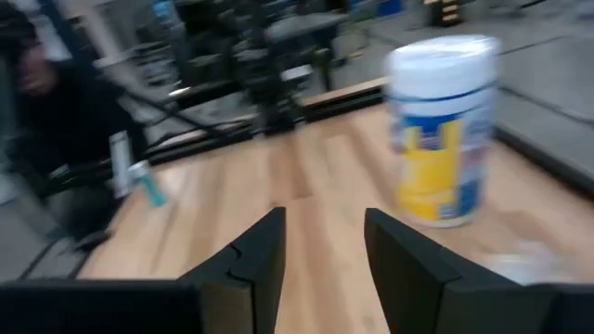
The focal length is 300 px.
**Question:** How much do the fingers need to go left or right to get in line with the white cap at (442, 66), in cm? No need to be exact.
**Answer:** right 12 centimeters

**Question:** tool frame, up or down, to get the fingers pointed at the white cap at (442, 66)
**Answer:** up

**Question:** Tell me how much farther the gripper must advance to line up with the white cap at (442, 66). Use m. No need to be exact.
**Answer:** 0.20 meters

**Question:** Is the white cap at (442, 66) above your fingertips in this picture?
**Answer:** yes

